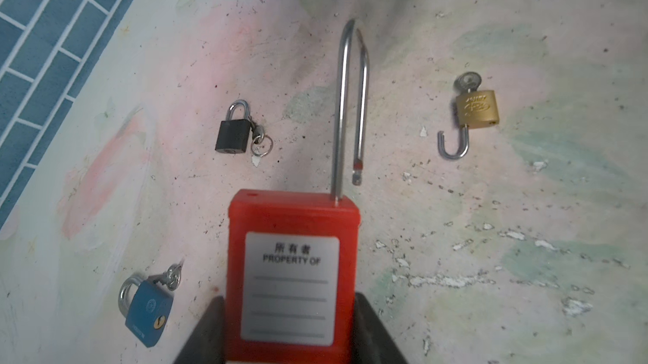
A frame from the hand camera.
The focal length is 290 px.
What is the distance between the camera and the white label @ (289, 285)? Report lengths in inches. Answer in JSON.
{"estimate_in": 3}
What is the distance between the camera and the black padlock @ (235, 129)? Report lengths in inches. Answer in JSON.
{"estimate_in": 11}
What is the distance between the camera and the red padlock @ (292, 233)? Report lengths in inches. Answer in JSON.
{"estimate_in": 3}
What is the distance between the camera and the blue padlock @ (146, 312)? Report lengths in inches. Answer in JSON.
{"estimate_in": 10}
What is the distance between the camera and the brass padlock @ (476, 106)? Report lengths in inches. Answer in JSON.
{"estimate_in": 7}
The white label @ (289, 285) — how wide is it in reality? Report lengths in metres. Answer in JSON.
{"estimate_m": 0.03}
